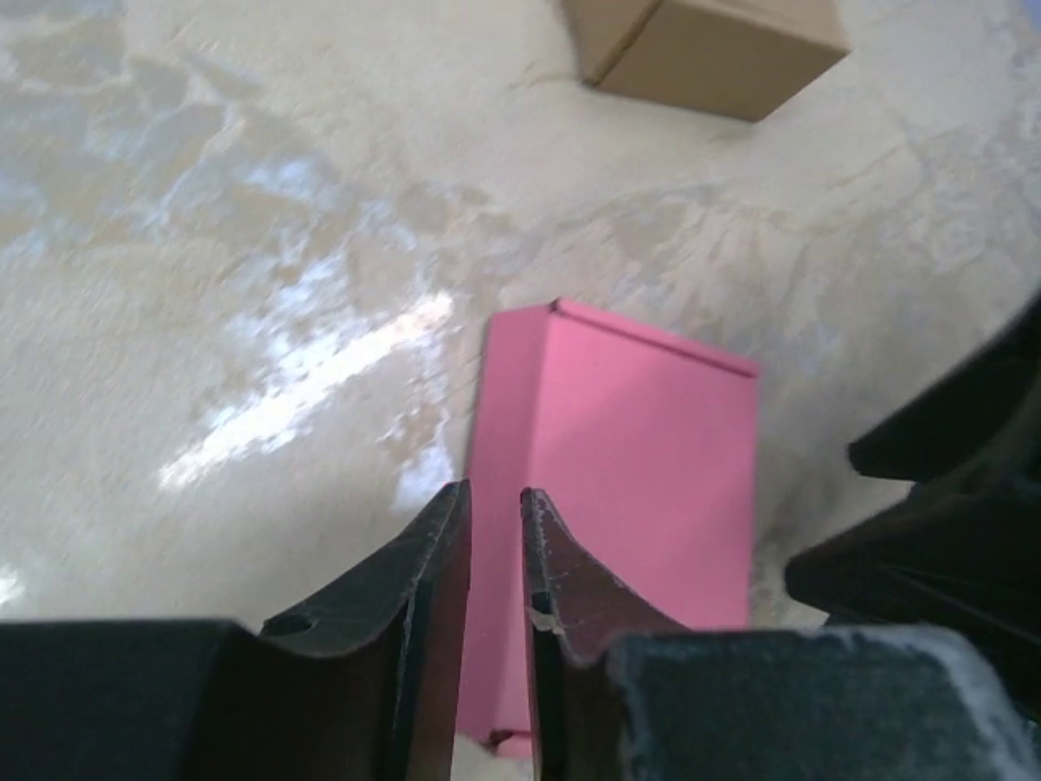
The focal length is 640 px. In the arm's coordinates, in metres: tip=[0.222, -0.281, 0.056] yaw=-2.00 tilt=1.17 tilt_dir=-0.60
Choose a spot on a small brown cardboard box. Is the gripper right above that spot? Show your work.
Small brown cardboard box: at (732, 57)
Going straight down, the gripper lands at: (442, 519)
Gap right in the image ~ 0.098 m
Gap up in the image ~ 0.179 m
Image right, in the arm's axes = (cos(yaw), sin(yaw)) = (cos(-2.00), sin(-2.00)) = (-0.416, -0.909)
Image up, in the arm's axes = (-sin(yaw), cos(yaw)) = (0.909, -0.416)
Move = gap right * image right + gap up * image up = 0.098 * (-0.416, -0.909) + 0.179 * (0.909, -0.416) = (0.122, -0.164) m
Target = tip + move = (0.222, -0.281) + (0.122, -0.164) = (0.344, -0.445) m
Distance to move = sqrt(0.122**2 + (-0.164)**2) = 0.204 m
Lined up (within 0.02 m)? 0.204 >= 0.02, so no
